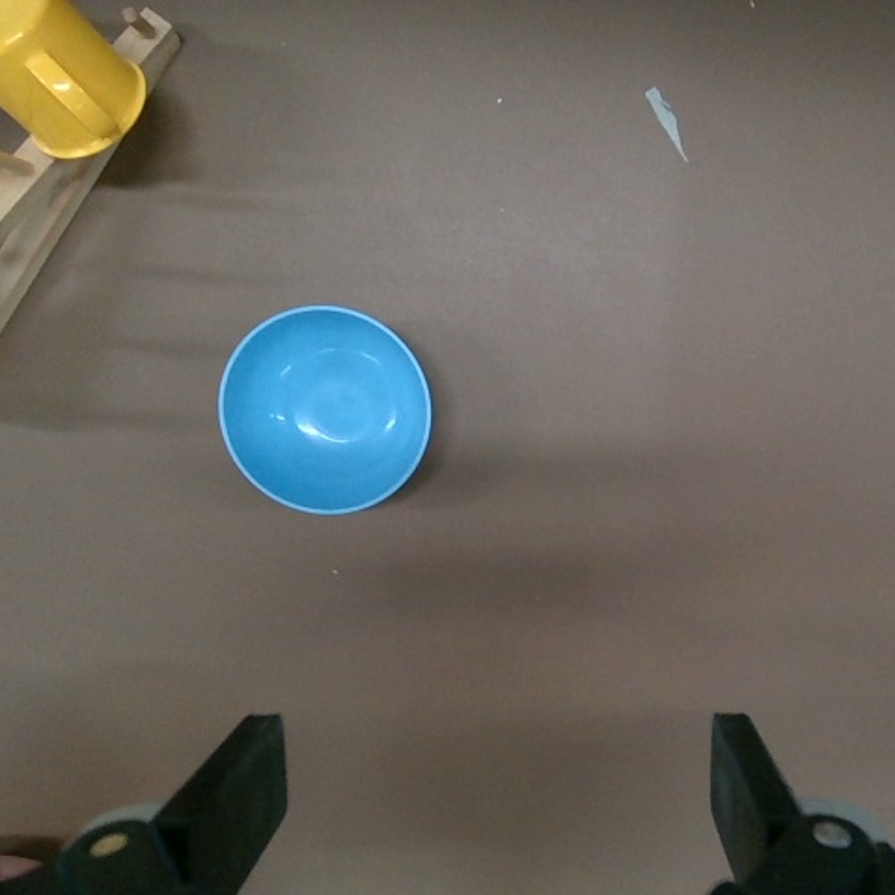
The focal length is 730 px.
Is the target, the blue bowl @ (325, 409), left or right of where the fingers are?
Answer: left
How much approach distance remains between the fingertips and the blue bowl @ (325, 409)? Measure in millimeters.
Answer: 346
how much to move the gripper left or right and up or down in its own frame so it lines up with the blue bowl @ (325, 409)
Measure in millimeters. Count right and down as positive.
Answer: (-145, -65)
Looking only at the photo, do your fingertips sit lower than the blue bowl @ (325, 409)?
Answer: yes
